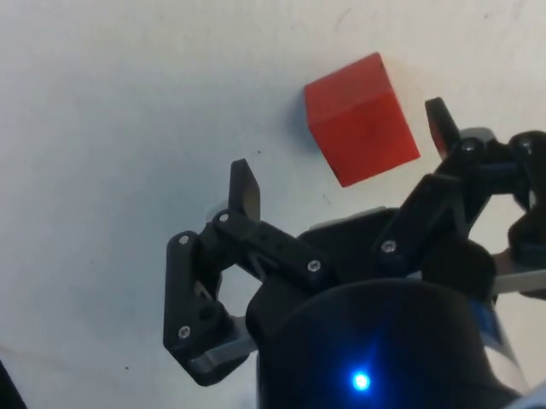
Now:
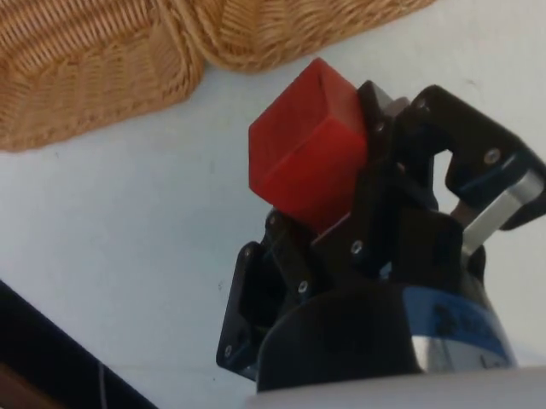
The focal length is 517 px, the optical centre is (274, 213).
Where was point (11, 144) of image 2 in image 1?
out of view
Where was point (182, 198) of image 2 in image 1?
[263, 58]
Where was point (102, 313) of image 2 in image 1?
[16, 218]
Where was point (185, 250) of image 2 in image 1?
[212, 151]
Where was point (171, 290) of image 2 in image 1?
[149, 211]
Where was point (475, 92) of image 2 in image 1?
out of view
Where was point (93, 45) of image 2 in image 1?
out of view
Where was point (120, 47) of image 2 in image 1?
out of view
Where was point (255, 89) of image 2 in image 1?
out of view
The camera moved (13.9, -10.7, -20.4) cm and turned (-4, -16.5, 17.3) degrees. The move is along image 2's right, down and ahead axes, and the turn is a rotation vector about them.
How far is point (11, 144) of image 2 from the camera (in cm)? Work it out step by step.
Same point in image 1: out of view, so can't triangulate
Estimated depth ≈ 38.4 cm
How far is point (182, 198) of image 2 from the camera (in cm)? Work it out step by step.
Same point in image 1: (263, 58)
Lens distortion: small
Corrected for the turn = (263, 58) rotated by (4, 16.5, -17.3) degrees = (360, 2)
Shift in y = 2 − 198 = -196 px
Pixels from centre = 2 − 213 = -211 px
Depth = (focal length × move down − pixels from centre × move ahead) / shift = (517 × (-10.7) − (-211) × (-20.4)) / (-196) = (-5531.9 − 4304.4) / (-196) = -9836.3 / (-196) = 50.2 cm
